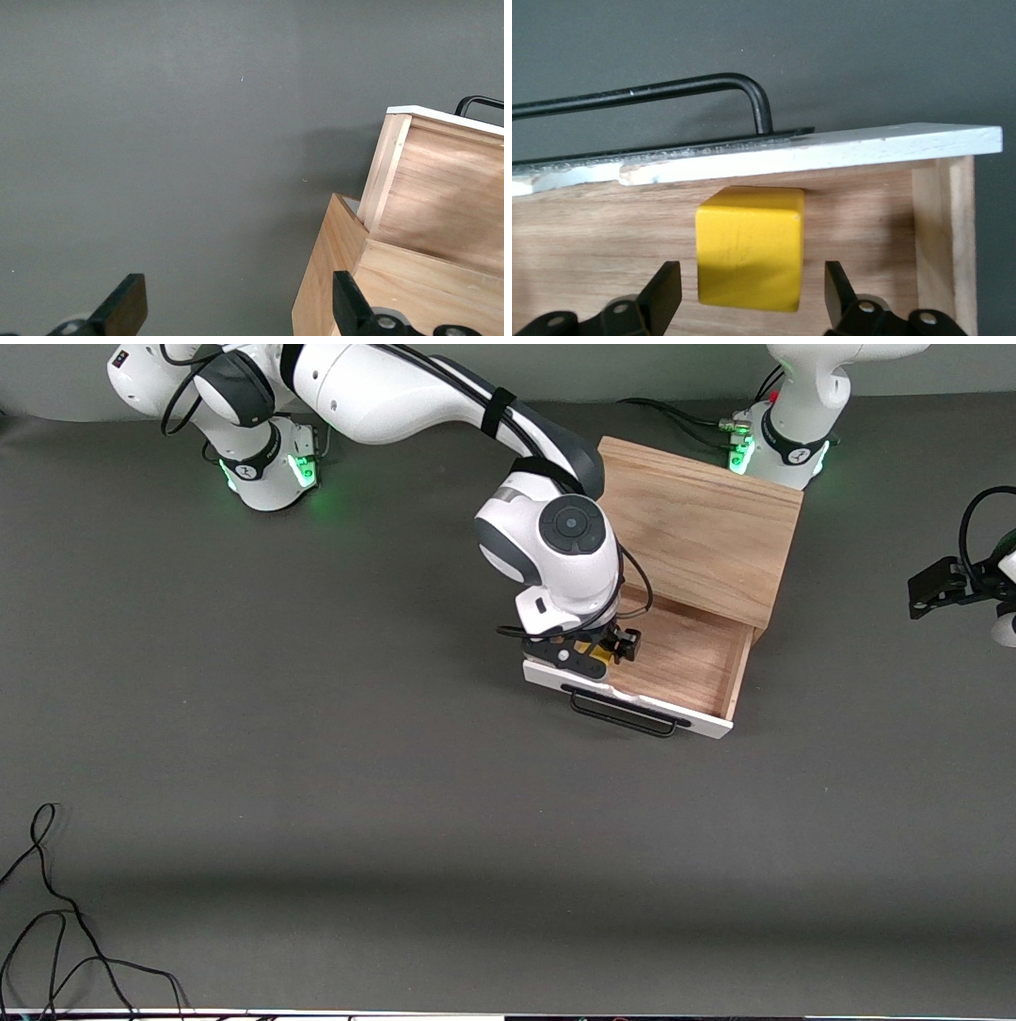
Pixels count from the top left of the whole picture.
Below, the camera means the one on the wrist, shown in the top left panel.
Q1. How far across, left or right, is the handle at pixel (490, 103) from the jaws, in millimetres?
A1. 295 mm to the right

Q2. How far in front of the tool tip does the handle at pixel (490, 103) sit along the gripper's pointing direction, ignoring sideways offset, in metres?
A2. 0.244 m

